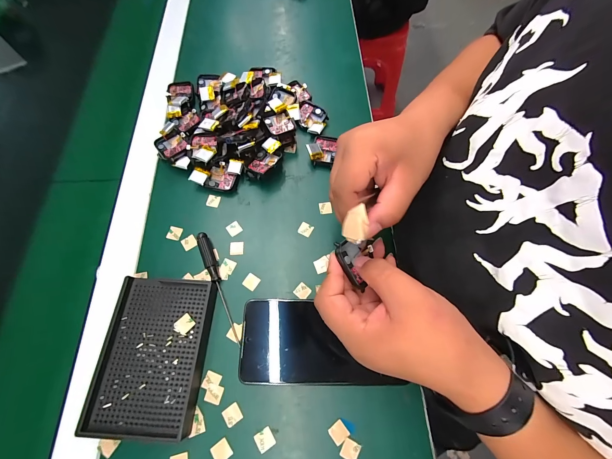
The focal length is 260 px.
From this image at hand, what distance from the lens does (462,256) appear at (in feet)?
0.780

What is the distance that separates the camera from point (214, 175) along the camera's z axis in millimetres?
340

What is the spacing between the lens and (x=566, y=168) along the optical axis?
16.5cm

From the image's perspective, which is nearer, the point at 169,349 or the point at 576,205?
the point at 576,205

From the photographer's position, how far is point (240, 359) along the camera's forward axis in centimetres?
25.2

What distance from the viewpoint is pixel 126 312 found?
0.880ft

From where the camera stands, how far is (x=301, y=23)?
18.56 inches

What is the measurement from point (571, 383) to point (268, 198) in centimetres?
30.3

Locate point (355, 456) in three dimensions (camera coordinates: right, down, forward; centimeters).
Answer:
(4.5, 20.3, 23.7)

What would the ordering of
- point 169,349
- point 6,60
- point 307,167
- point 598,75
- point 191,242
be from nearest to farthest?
point 598,75
point 169,349
point 191,242
point 307,167
point 6,60

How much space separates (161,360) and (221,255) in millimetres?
116

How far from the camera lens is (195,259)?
11.96 inches

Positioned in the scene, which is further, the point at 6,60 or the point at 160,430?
the point at 6,60

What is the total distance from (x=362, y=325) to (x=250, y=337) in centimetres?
12.5

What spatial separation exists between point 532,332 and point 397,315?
90mm

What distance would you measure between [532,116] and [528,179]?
4.4cm

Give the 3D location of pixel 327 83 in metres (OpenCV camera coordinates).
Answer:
(0.035, -0.235, 0.428)

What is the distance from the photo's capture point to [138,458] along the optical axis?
0.234 m

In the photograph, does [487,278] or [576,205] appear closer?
[576,205]

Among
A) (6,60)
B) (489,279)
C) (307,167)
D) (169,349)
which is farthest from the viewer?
(6,60)

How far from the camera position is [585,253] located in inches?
6.04

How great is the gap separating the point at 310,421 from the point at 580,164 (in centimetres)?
28.7

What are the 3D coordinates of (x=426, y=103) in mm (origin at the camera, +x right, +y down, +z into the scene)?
(121, -127, 267)
